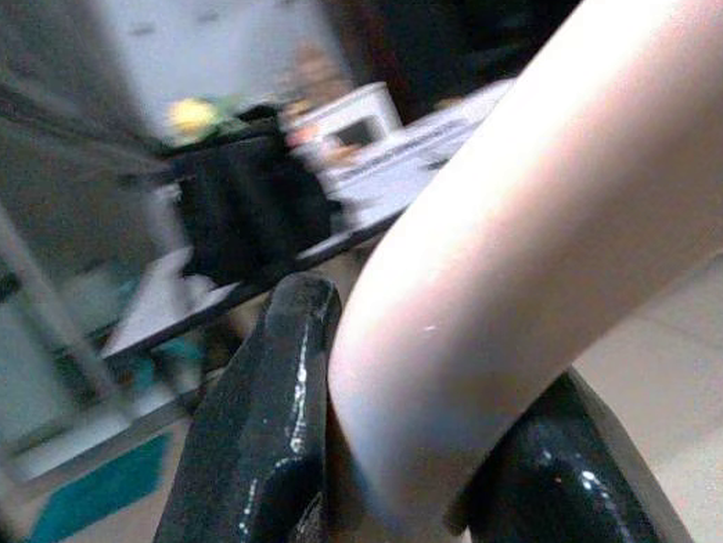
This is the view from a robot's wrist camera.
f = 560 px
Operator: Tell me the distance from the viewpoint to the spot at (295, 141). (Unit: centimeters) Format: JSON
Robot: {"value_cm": 91.6}
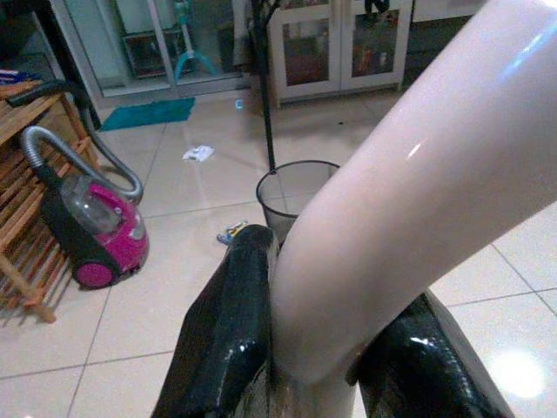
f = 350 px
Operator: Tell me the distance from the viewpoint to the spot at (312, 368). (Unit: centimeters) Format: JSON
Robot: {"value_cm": 6.5}
